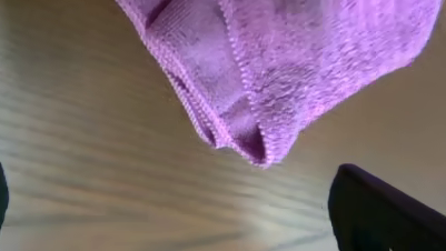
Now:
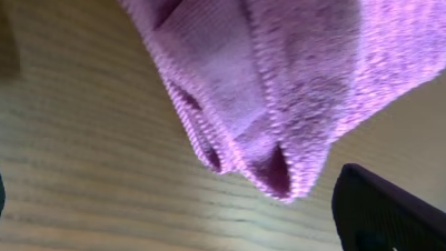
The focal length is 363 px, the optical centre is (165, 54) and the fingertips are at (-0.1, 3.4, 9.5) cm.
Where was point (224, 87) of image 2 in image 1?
[205, 72]
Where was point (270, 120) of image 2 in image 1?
[248, 99]
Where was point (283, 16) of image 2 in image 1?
[248, 14]
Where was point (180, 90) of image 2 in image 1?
[175, 77]
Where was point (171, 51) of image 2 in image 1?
[159, 45]
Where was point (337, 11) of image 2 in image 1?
[291, 9]
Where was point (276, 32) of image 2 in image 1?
[245, 28]
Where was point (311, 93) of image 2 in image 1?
[282, 77]
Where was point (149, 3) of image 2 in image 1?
[140, 10]
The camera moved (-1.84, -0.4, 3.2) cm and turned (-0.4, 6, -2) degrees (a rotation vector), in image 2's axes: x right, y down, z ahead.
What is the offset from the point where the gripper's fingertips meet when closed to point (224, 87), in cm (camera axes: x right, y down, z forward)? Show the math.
Same point in image 1: (205, 72)
Lens distortion: small
Without the rotation = (205, 72) rotated by (0.4, -6, 2) degrees = (166, 70)
Shift in x = 166 − 224 = -58 px
Pixels from centre = 166 − 165 = 1 px
Depth = (focal length × move right − pixels from centre × move ahead) ÷ shift = (363 × (-1.84) − 1 × 3.2) ÷ (-58) = (-667.92 − 3.2) ÷ (-58) = -671.12 ÷ (-58) = 11.6 cm
Right of the camera = (x − centre x) × depth ÷ focal length = (224 − 165) × 11.6 ÷ 363 = 1.9 cm
Down from the camera = (y − centre y) × depth ÷ focal length = (87 − 54) × 11.6 ÷ 363 = 1.1 cm
From the fingertips = (right, down, depth) − fingertips = (1.9, 1.1, 11.6) − (-0.1, 3.4, 9.5) = (2.0, -2.3, 2.1) cm
Between the fingers? no
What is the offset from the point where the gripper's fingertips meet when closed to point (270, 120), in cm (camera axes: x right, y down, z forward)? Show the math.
Same point in image 1: (248, 99)
Lens distortion: small
Without the rotation = (248, 99) rotated by (0.4, -6, 2) degrees = (207, 98)
Shift in x = 207 − 270 = -63 px
Pixels from centre = 207 − 165 = 42 px
Depth = (focal length × move right − pixels from centre × move ahead) ÷ shift = (363 × (-1.84) − 42 × 3.2) ÷ (-63) = (-667.92 − 134.4) ÷ (-63) = -802.32 ÷ (-63) = 12.7 cm
Right of the camera = (x − centre x) × depth ÷ focal length = (270 − 165) × 12.7 ÷ 363 = 3.7 cm
Down from the camera = (y − centre y) × depth ÷ focal length = (120 − 54) × 12.7 ÷ 363 = 2.3 cm
From the fingertips = (right, down, depth) − fingertips = (3.7, 2.3, 12.7) − (-0.1, 3.4, 9.5) = (3.8, -1.1, 3.2) cm
Between the fingers? no
